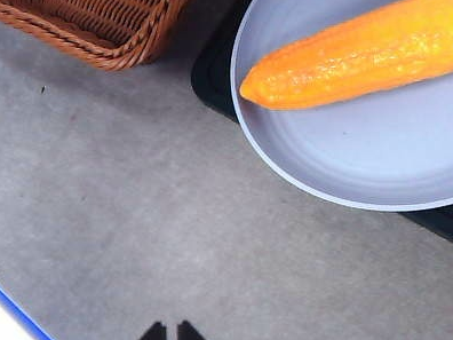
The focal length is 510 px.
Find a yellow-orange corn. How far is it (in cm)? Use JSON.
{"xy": [420, 37], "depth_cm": 28.4}
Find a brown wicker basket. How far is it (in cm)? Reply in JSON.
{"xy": [105, 1], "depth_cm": 42.9}
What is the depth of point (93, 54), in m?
0.35
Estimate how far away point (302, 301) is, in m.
0.32
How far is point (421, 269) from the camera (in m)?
0.30
